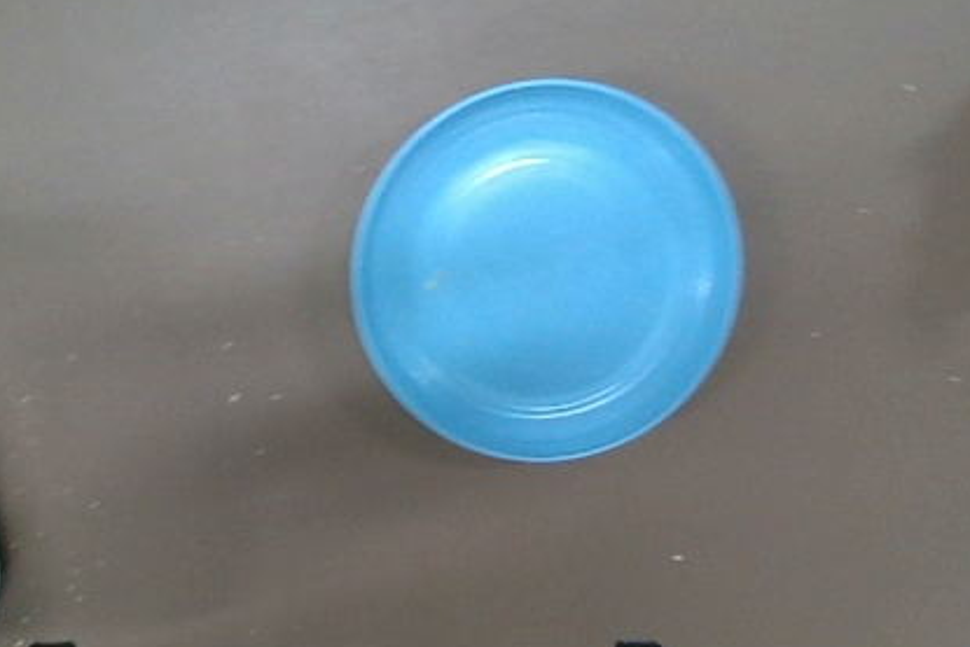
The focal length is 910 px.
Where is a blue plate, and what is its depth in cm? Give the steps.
Position in the image: (548, 248)
Edges: (351, 270), (739, 270)
Apparent size = 739 - 351 = 388 px
True size: about 20.0 cm
Distance from the camera = focal length * true size / apparent size = 910 * 20.0 / 388 = 46.9 cm
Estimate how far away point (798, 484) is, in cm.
51.5
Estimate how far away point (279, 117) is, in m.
0.467
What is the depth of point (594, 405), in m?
0.488
